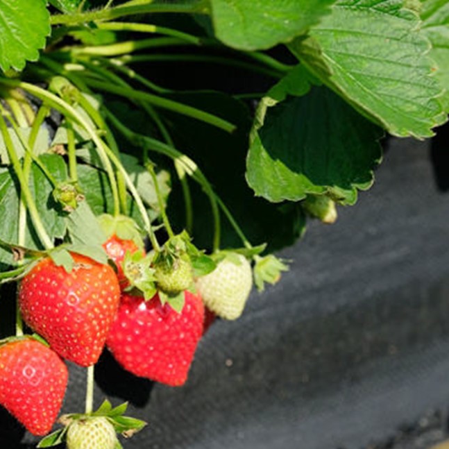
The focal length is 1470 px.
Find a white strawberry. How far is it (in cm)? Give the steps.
Position in the image: (227, 286)
Endpoints: (216, 315), (239, 254)
Size in pixels = sqrt((239 - 216)^2 + (315 - 254)^2) = 65 px
Actual size ≈ 2.2 cm
Distance = focal length * actual size / size in pixels = 1470 * 2.2 / 65 = 49.8 cm
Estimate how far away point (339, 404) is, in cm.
61.0
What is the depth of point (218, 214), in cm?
50.7
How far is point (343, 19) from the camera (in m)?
0.478
